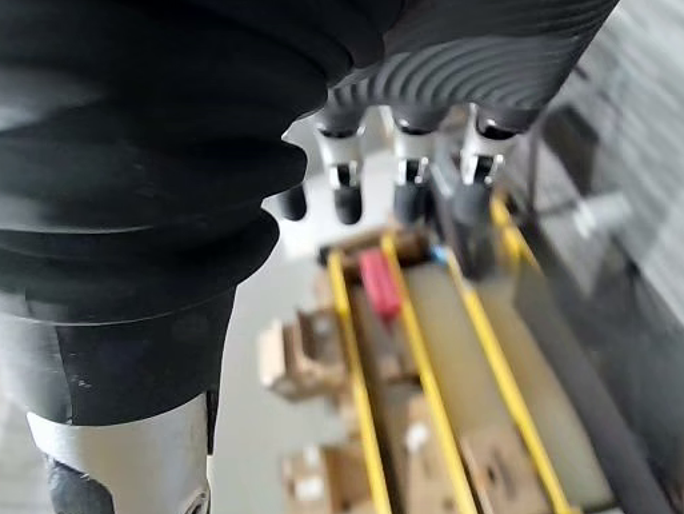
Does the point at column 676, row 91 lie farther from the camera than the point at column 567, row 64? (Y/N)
Y
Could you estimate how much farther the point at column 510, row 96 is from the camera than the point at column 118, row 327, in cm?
2.7 cm
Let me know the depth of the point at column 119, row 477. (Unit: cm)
7.4 cm
